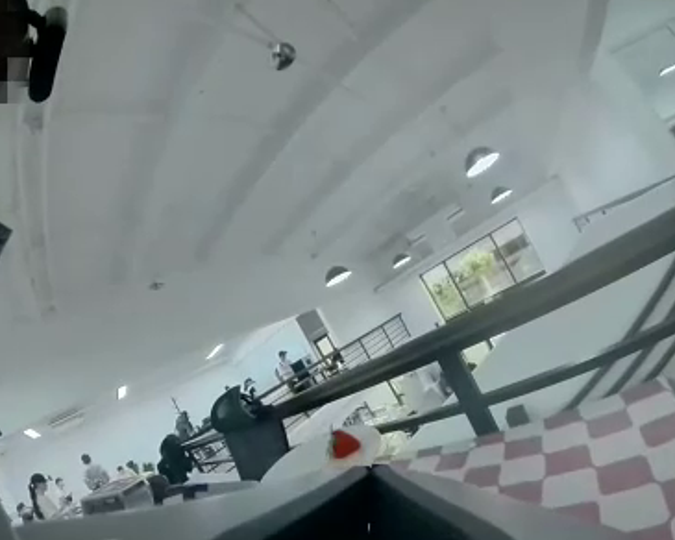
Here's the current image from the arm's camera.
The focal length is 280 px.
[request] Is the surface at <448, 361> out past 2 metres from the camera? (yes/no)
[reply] No.
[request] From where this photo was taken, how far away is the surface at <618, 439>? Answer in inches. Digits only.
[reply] 11.5
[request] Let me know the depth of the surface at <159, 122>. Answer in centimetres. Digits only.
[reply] 273.6
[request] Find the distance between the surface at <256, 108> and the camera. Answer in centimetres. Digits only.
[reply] 326.9
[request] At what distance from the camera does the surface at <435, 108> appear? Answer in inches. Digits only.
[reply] 167.4
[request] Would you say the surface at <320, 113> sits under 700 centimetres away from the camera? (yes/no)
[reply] Yes.
